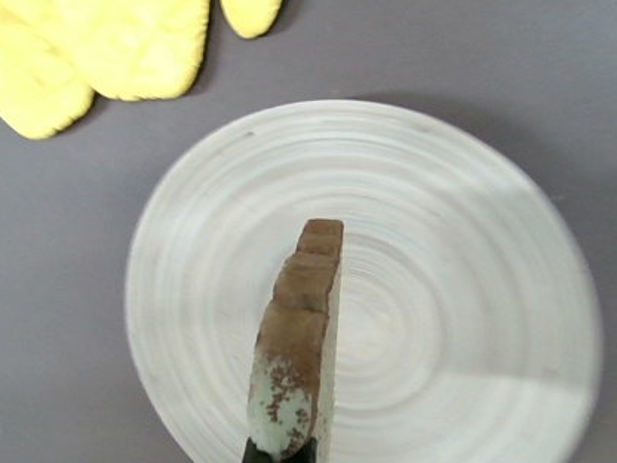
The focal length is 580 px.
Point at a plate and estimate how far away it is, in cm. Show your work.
Position in the image: (469, 356)
Edges: (129, 254), (598, 367)
Apparent size = sqrt((598 - 129)**2 + (367 - 254)**2) = 482 px
Physical size ~ 29.8 cm
Depth = focal length * physical size / apparent size = 580 * 29.8 / 482 = 35.9 cm
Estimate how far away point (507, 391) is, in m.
0.35
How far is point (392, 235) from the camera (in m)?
0.36
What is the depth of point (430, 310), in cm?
36.5
